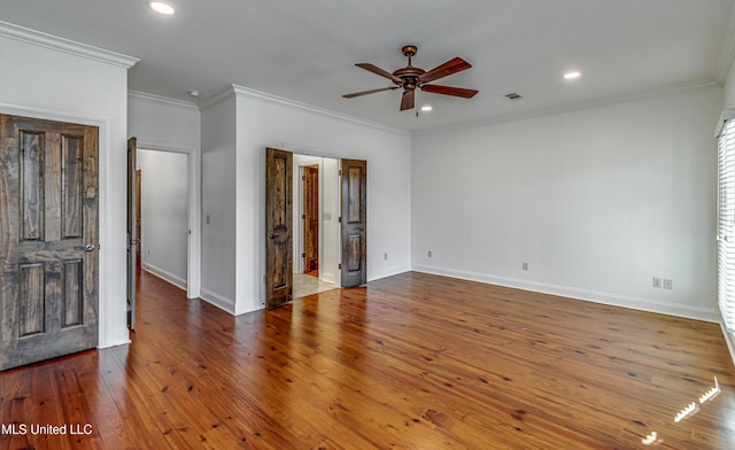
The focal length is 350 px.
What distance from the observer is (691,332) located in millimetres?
3820

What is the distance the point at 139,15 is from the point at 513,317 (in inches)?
187

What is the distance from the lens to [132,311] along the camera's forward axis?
3.72 meters

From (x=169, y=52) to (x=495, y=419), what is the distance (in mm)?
4117

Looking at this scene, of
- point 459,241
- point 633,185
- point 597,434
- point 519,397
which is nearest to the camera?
point 597,434

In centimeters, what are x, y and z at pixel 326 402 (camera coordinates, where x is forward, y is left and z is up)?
(246, 28, -124)

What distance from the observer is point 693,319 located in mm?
4227

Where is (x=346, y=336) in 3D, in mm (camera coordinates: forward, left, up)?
(3660, 221, -1163)

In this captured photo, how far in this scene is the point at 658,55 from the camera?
3.44m

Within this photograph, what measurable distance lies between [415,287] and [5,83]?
5.25 meters

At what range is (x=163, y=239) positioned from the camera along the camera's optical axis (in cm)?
655

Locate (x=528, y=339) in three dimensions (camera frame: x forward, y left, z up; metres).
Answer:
(3.61, -1.65, -1.17)

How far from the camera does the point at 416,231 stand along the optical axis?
7.11m

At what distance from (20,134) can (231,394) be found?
9.10 feet

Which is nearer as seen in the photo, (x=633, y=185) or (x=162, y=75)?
(x=162, y=75)

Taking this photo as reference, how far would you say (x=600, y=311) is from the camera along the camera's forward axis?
4.55m

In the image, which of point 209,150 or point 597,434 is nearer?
point 597,434

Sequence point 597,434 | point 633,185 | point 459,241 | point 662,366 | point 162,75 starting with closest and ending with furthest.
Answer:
point 597,434 < point 662,366 < point 162,75 < point 633,185 < point 459,241

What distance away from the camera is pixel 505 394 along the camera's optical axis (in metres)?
2.57

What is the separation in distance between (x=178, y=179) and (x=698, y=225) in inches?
294

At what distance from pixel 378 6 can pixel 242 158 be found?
8.61 ft

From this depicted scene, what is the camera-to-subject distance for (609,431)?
2164 millimetres

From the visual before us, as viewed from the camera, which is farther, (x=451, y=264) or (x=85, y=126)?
(x=451, y=264)
